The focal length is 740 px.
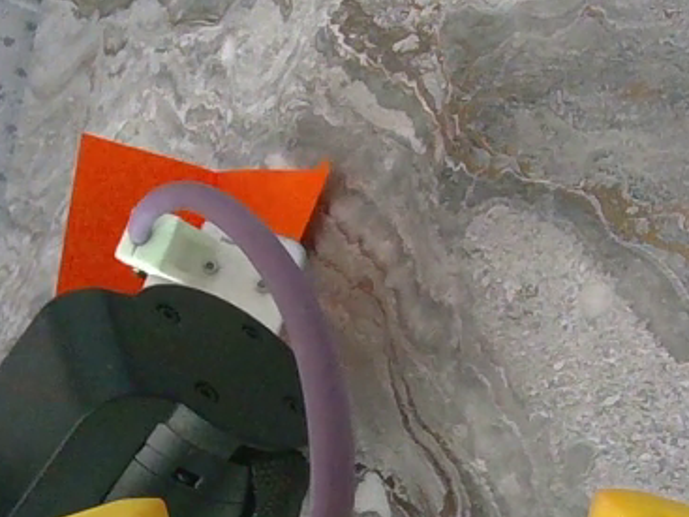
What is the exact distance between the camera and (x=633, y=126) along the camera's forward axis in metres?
0.25

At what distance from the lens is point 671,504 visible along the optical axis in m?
0.08

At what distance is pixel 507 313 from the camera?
27.4 centimetres

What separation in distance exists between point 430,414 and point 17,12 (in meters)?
0.69

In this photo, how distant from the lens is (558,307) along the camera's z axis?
0.26m

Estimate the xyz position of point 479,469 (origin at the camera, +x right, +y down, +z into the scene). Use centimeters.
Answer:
(5.0, 7.8, 27.0)

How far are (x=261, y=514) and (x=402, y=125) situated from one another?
0.20 meters

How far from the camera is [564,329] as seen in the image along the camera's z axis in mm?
255

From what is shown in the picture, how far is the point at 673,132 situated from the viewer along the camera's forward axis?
0.787 feet

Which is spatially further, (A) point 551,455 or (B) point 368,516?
(B) point 368,516

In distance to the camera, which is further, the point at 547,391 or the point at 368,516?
the point at 368,516

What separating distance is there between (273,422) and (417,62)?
8.46 inches

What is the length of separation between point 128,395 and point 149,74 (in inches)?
17.10

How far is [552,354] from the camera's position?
0.26 metres

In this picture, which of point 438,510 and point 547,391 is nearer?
point 547,391

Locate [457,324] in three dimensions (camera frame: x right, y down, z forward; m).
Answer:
(0.045, 0.026, 0.291)

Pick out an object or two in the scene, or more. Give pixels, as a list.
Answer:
- paper [107, 187]

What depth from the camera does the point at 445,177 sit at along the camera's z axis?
31.0 cm
